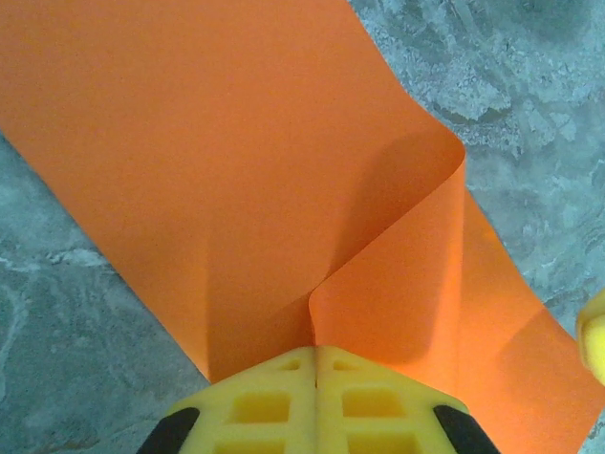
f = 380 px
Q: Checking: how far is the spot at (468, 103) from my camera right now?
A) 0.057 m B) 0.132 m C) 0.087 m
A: B) 0.132 m
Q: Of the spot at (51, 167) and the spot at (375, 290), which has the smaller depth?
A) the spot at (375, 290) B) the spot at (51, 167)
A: B) the spot at (51, 167)
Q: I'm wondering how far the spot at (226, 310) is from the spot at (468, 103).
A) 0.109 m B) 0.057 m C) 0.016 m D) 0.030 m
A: A) 0.109 m
